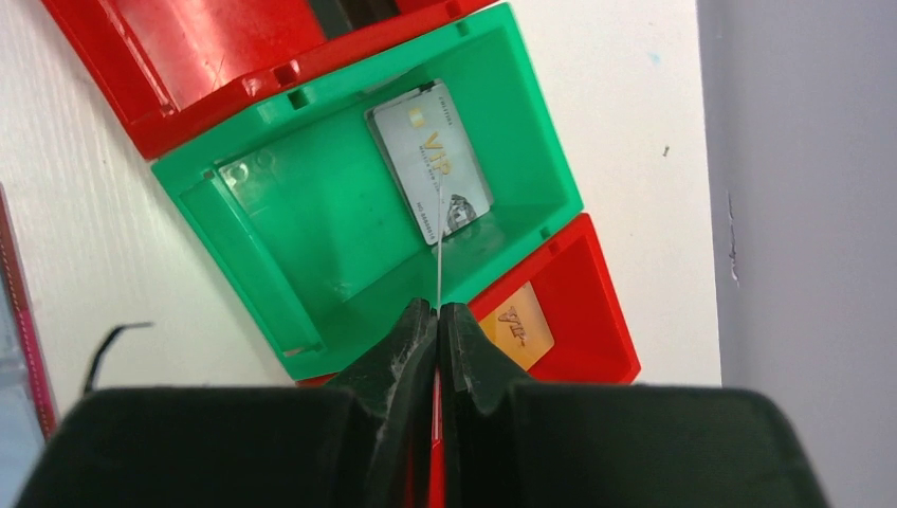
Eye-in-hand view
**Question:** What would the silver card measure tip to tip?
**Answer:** ~90 mm

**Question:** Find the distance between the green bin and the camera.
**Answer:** ~257 mm

